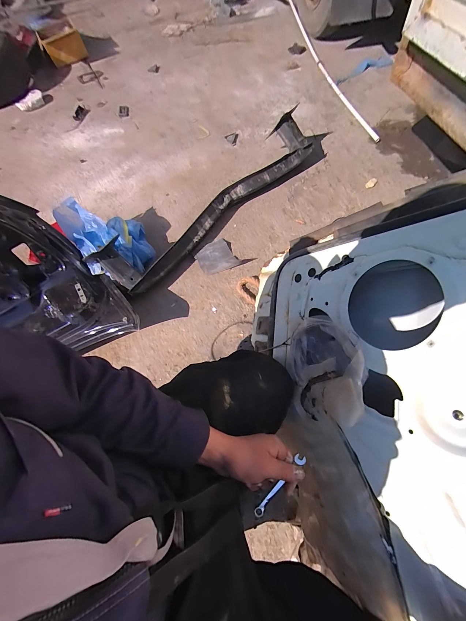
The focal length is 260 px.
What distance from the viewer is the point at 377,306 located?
531 millimetres

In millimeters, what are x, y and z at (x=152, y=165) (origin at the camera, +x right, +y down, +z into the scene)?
(-426, -764, 1356)

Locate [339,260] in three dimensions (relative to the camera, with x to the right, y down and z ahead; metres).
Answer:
(0.206, -0.096, 0.495)

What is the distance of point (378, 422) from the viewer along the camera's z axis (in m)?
0.396

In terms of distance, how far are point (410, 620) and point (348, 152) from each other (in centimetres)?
158.4

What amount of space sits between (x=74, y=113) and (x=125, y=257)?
4.796ft

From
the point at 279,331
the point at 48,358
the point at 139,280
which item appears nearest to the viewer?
the point at 48,358

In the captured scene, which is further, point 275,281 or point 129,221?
point 129,221

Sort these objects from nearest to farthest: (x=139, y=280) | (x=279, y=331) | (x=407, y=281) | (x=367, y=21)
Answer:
(x=407, y=281) < (x=279, y=331) < (x=139, y=280) < (x=367, y=21)

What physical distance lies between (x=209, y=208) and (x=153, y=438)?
0.923 meters

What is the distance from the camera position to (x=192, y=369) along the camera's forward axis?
20.18 inches

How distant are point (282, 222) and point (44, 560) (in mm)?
1142

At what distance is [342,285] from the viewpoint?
47.9 centimetres

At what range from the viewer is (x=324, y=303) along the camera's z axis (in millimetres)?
518

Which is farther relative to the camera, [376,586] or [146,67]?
[146,67]

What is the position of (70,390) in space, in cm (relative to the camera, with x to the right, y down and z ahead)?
(-18.9, 9.3, 29.8)

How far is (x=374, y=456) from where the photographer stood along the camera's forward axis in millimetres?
399

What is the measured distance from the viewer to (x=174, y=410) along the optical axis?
38.9 cm

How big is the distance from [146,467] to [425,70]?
133.1 cm

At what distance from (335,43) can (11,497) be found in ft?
8.766

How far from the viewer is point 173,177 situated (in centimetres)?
131.2

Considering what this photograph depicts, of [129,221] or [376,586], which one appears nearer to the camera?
[376,586]

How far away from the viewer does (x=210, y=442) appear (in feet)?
1.281
